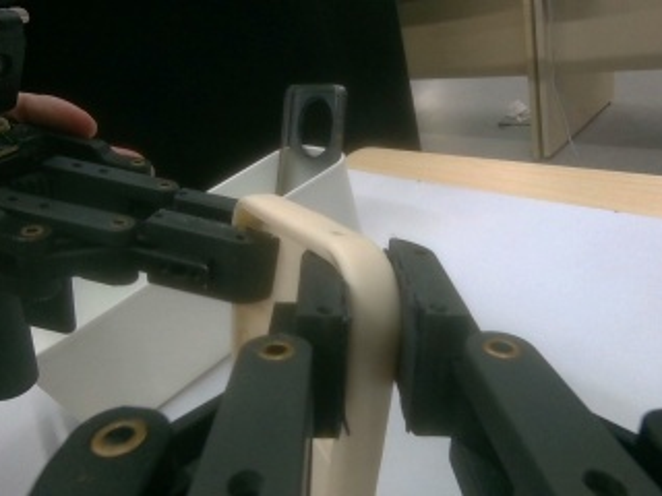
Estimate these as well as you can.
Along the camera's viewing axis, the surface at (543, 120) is 66.9 in out.
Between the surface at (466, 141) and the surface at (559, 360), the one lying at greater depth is the surface at (466, 141).
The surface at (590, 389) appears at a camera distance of 9.6 in.
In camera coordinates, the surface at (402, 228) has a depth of 16.8 in.
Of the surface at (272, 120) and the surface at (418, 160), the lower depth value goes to the surface at (418, 160).
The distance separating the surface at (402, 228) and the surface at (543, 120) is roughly 60.5 in.
